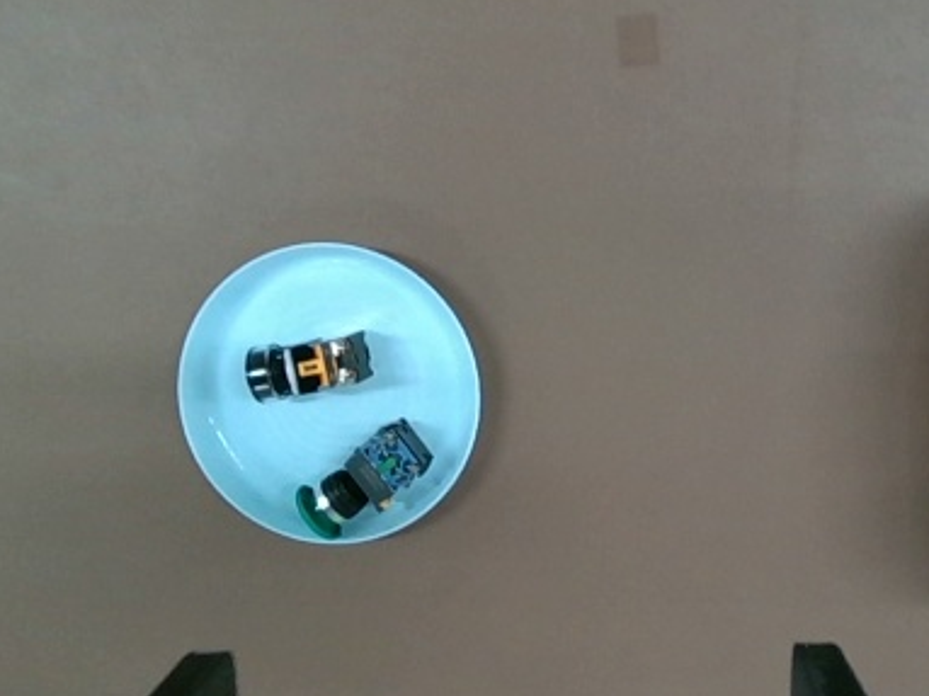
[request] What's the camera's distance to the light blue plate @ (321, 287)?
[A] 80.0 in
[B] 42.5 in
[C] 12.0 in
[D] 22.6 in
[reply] D
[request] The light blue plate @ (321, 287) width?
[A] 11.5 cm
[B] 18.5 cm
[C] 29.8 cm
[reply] B
